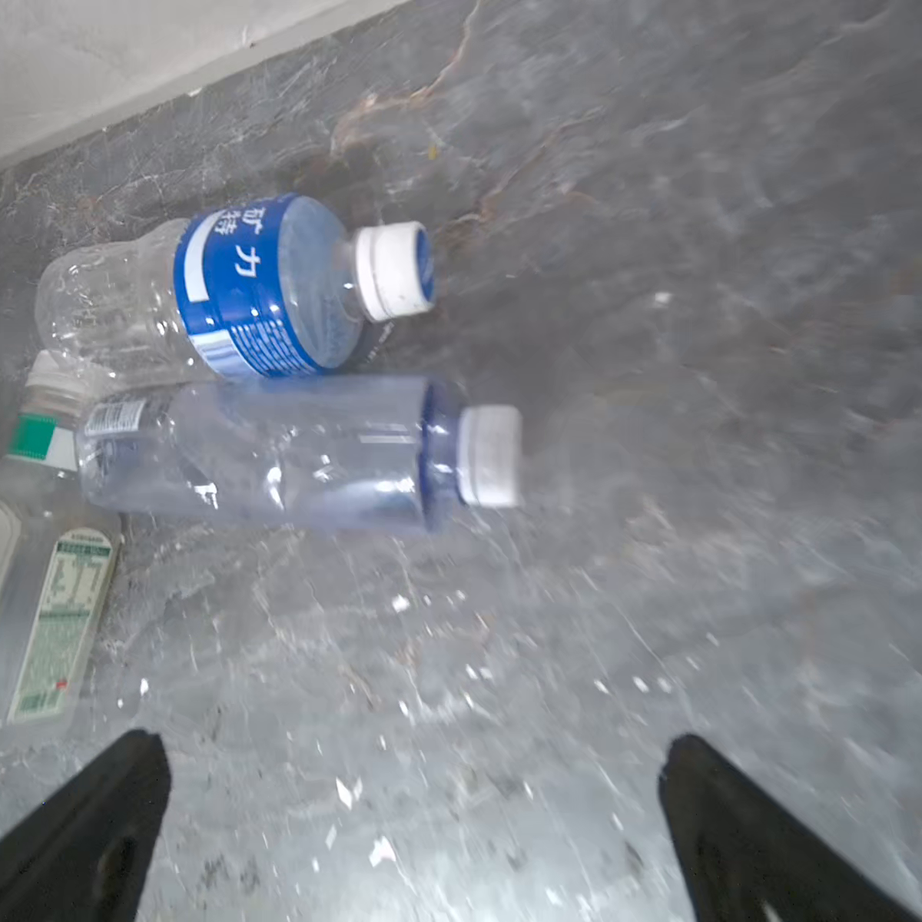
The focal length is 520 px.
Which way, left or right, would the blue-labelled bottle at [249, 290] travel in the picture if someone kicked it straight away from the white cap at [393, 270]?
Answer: Left.
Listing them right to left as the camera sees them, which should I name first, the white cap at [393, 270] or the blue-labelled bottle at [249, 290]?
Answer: The white cap.
